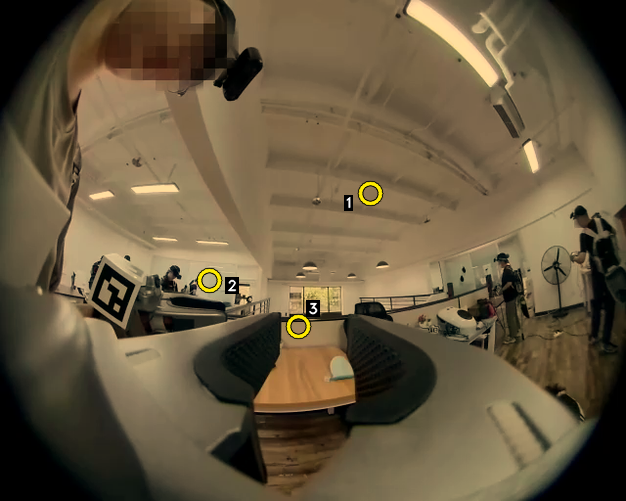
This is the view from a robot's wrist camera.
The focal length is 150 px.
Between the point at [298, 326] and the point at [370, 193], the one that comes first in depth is the point at [298, 326].
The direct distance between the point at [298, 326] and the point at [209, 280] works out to 5.07 meters.
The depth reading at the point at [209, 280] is 4.77 meters.
